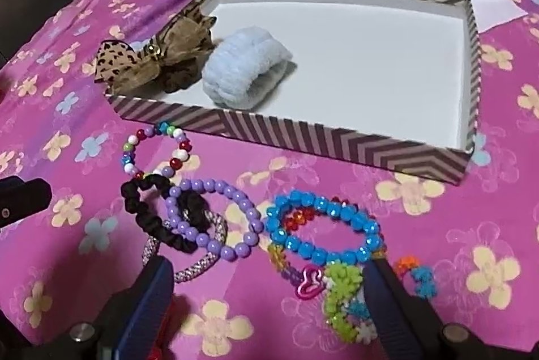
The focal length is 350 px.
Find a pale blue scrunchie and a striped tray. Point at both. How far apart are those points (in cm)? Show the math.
Pale blue scrunchie: at (247, 65), depth ≈ 26.9 cm
Striped tray: at (443, 162), depth ≈ 20.0 cm
Difference in the image plane ≈ 15.0 cm
Depth difference = 26.9 − 20.0 = 6.9 cm
Straight-line distance = √(difference in the image plane² + depth difference²) = √(15.0² + 6.9²) = 16.5 cm
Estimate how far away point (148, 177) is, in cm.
26.0
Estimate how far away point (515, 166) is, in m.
0.207
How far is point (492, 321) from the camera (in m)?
0.157
